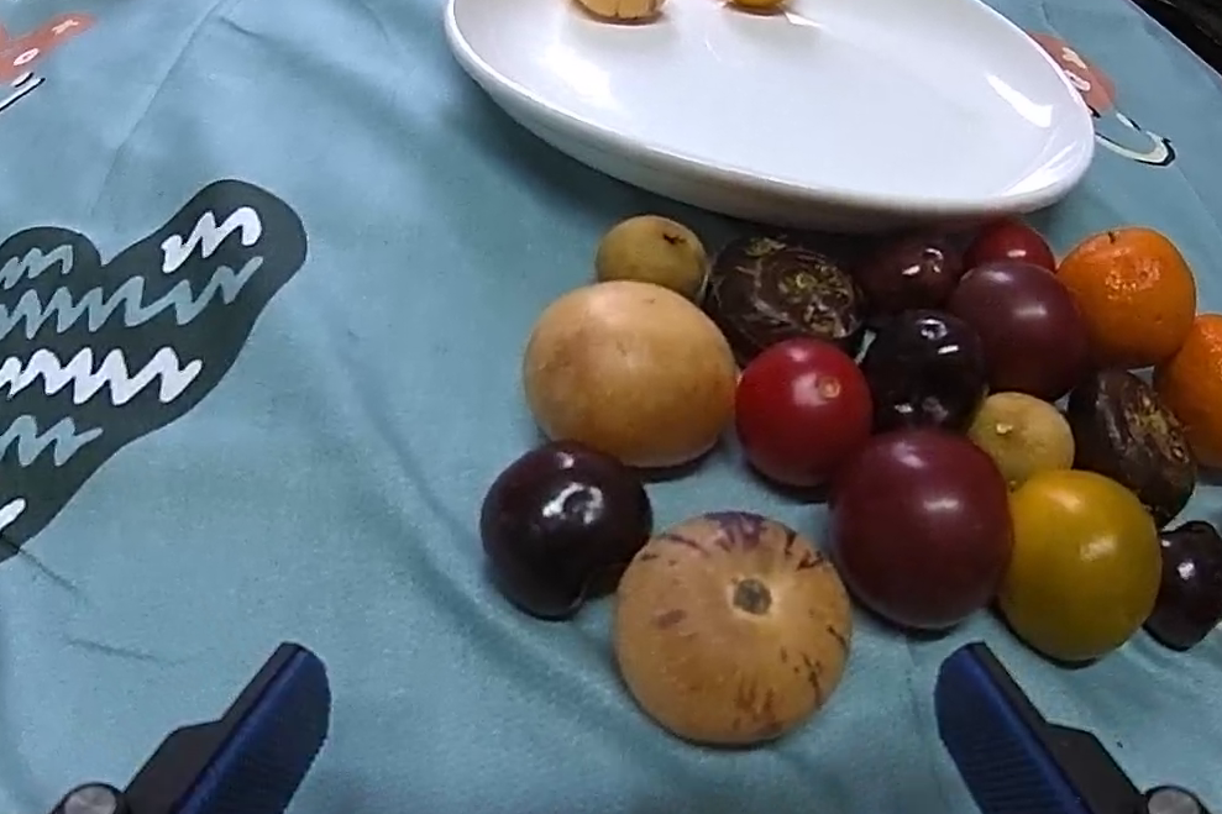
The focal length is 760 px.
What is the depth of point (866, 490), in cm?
13.9
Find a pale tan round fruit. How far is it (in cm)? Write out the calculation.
Pixel: (729, 642)
Endpoints: (614, 629), (851, 629)
Span in the image = 851 - 614 = 237 px
Physical span ≈ 4.0 cm
Distance from the camera = focal length × physical span / span in the image = 760 × 4.0 / 237 = 12.8 cm
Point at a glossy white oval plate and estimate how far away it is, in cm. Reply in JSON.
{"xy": [880, 101], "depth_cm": 27.5}
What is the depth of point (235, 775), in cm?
7.6
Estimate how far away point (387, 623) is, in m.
0.142
